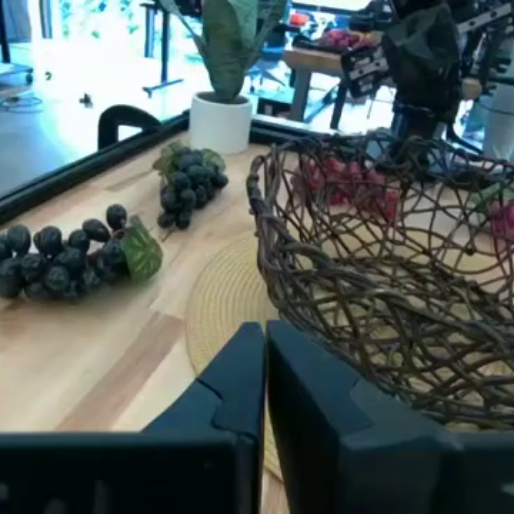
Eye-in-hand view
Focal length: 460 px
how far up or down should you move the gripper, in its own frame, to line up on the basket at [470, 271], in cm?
10.1 cm down
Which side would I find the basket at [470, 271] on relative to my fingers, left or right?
right
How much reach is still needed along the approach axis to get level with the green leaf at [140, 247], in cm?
approximately 26.0 cm
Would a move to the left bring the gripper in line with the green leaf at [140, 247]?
yes
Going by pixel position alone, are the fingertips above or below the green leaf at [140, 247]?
below
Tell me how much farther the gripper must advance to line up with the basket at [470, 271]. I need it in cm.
approximately 30.7 cm
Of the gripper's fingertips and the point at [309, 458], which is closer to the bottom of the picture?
the point at [309, 458]
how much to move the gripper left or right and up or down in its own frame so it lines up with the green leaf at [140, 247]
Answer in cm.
7.6 cm to the left, then 6.2 cm down
